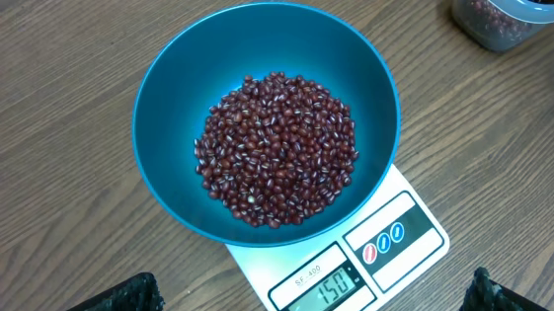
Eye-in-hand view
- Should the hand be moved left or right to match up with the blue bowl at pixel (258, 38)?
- left
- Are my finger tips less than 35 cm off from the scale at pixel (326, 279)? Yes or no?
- yes
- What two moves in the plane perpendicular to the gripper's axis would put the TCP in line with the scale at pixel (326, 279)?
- 8 mm right / 111 mm down
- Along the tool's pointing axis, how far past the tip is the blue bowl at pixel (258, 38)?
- 196 mm
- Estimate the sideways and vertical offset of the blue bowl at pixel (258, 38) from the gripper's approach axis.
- 45 mm left / 60 mm up
